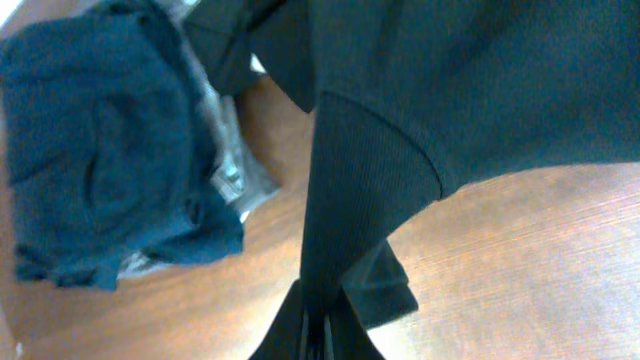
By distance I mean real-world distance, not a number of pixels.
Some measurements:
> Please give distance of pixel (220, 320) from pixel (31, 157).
Somewhere around 24.9 cm.
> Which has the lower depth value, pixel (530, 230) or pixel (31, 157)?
I'd say pixel (530, 230).
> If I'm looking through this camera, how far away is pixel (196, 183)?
That's 26.8 cm.
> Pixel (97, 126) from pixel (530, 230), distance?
approx 37.4 cm
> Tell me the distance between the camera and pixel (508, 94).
Somewhere near 16.4 cm.
